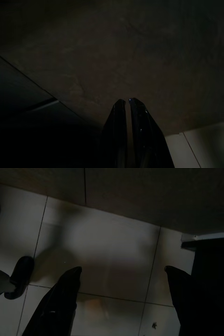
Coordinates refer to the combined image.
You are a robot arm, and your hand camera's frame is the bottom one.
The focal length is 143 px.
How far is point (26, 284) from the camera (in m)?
0.607
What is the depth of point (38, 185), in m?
0.509
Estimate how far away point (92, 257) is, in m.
0.653
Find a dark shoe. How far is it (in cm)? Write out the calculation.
Location: (17, 276)
Endpoints: (12, 299), (27, 256)
Apparent span = √((27 - 12)² + (299 - 256)²) = 46 px
Real span ≈ 17.9 cm
Depth = focal length · real span / apparent span = 143 · 17.9 / 46 = 55.6 cm
